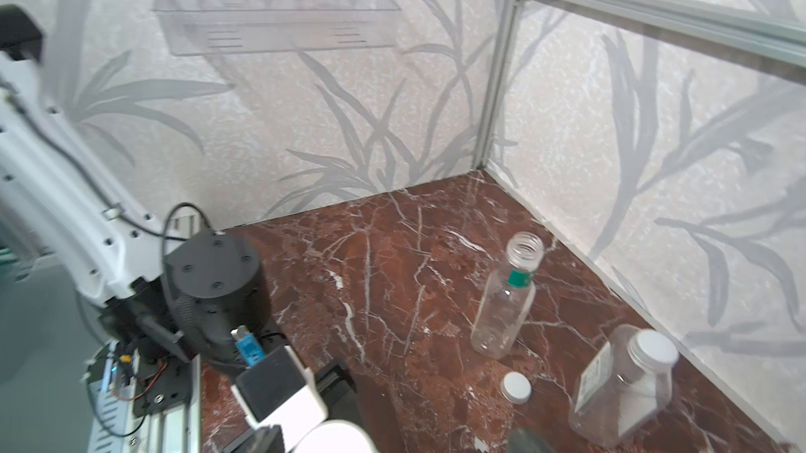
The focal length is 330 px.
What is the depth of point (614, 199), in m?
0.620
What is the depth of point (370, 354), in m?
0.520
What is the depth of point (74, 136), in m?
0.267
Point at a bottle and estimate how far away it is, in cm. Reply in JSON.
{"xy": [624, 385], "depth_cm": 36.1}
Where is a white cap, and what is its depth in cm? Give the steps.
Position in the image: (654, 354)
Edge pixels: (645, 367), (661, 334)
Apparent span = √((661 − 645)² + (367 − 334)²) = 37 px
Real span ≈ 3.9 cm
Depth = focal length × real span / apparent span = 330 × 3.9 / 37 = 34.8 cm
